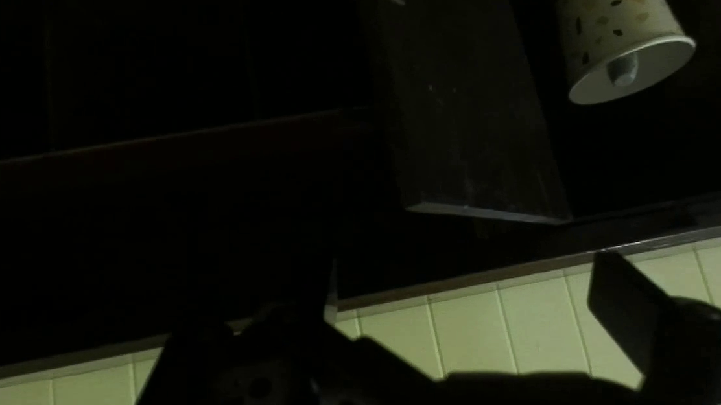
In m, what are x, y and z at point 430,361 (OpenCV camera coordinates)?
(0.080, 0.182, 0.537)

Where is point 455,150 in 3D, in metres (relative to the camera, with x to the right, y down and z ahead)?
(0.039, -0.022, 0.195)

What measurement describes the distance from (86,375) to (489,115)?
1.718 feet

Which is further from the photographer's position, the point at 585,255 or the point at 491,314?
the point at 491,314

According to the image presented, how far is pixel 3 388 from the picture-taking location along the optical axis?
521 millimetres

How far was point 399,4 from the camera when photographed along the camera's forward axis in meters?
0.198

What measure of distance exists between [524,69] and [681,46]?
0.120 m

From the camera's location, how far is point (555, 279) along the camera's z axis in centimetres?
55.7

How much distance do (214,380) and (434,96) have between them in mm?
141

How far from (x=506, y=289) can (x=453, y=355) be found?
3.93 inches

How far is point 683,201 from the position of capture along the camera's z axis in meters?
0.278

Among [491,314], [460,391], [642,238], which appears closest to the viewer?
[460,391]

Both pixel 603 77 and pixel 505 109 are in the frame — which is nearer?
pixel 505 109

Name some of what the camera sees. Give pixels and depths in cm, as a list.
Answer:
- pale rod [623,70]: 31.8 cm

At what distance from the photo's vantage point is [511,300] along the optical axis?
1.815 ft

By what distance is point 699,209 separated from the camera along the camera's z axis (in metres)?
0.272

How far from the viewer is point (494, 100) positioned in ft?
0.790

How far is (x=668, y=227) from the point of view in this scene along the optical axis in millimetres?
269
